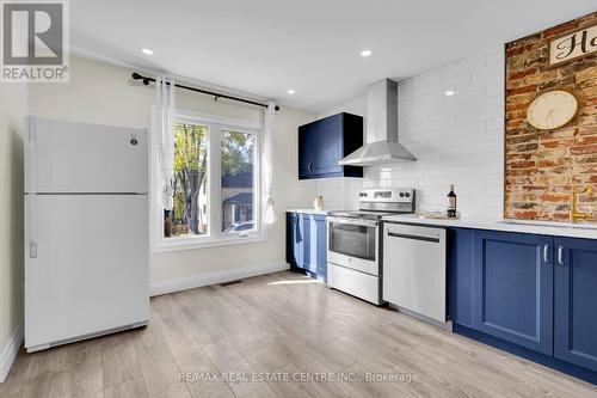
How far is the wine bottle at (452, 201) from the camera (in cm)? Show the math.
Edges: (451, 184), (451, 218)
Real size ≈ 32.2 cm
Size in pixels = 218 - 184 = 34 px
Focal length ≈ 290 px
Distance = focal length · real size / size in pixels = 290 · 32.2 / 34 = 274.6 cm
